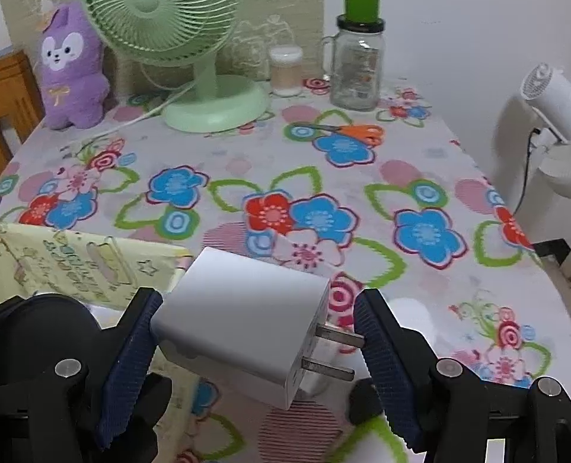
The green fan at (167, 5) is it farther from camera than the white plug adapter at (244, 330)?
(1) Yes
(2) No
1
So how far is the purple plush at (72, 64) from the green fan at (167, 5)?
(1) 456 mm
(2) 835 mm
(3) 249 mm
3
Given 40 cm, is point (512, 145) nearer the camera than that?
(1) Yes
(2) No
2
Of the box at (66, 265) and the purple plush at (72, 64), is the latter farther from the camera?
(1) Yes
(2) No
1
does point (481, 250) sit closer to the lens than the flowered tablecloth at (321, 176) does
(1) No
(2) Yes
2
